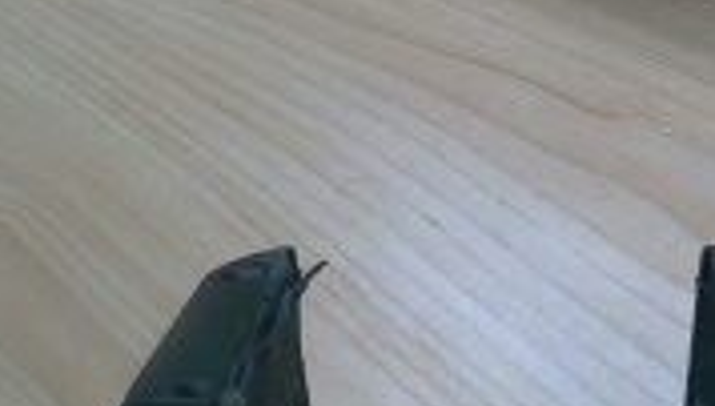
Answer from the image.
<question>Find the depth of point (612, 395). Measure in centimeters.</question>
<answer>16.9</answer>
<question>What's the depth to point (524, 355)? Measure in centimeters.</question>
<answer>18.0</answer>
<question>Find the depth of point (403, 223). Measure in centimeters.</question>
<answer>21.1</answer>
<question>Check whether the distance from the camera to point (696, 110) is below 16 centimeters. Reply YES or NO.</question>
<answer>NO</answer>
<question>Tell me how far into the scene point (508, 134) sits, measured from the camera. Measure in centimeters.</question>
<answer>21.7</answer>
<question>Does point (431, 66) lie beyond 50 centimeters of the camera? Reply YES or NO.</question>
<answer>NO</answer>
